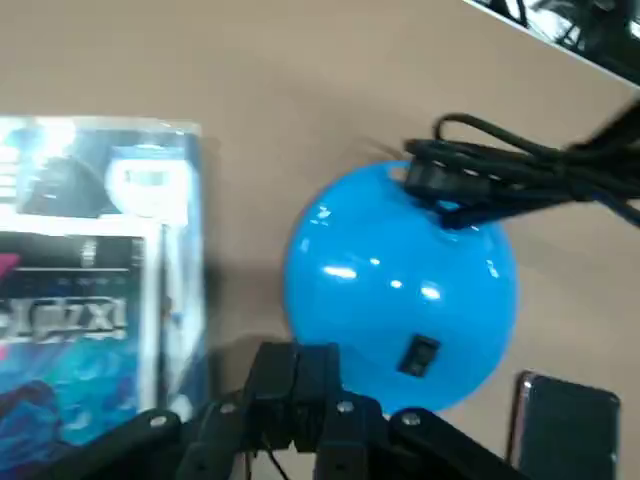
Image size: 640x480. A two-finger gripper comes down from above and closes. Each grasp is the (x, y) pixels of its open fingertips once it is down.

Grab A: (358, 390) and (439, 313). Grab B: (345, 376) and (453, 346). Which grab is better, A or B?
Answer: B

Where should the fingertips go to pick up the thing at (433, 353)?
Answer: [[350, 332], [447, 367]]

